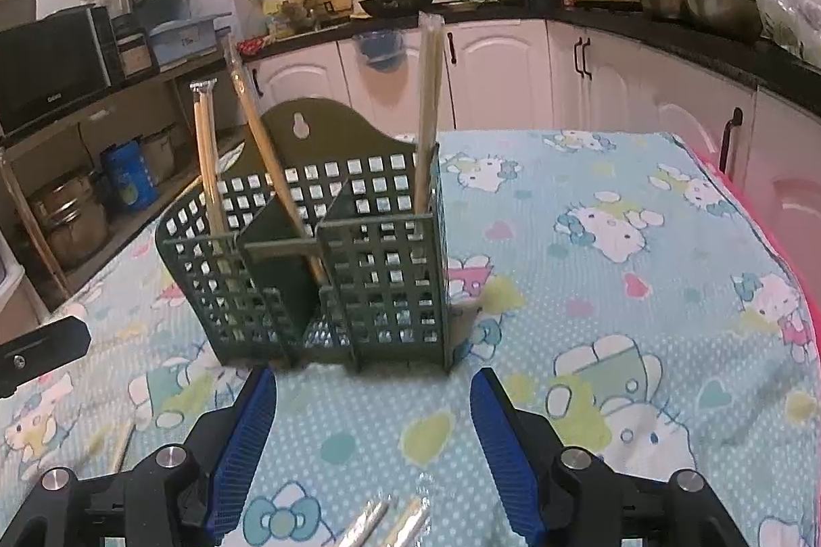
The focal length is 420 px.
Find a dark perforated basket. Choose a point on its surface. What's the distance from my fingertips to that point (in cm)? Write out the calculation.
Where the fingertips would meet: at (376, 388), depth ≈ 12.9 cm
Dark perforated basket: at (247, 282), depth ≈ 25.5 cm
Ahead = object depth - fingertip depth = 25.5 - 12.9 = 12.6 cm
Right of the fingertips ≈ -8.1 cm
Down from the fingertips ≈ -3.1 cm
Total distance = sqrt(ahead^2 + right^2 + down^2) = sqrt(12.6^2 + (-8.1)^2 + (-3.1)^2) = 15.3 cm
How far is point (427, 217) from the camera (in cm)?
20.3
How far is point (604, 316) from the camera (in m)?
0.259
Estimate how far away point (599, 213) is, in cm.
36.9
